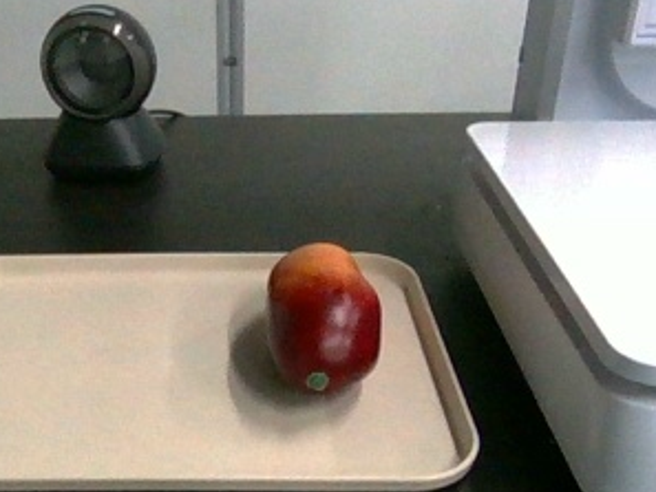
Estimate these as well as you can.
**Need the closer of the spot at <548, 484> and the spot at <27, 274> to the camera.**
spot at <548, 484>

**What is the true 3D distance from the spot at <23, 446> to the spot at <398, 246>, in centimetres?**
30.3

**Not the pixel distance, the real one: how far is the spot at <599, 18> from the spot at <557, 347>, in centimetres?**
32.4

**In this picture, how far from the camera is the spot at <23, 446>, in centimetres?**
41.8

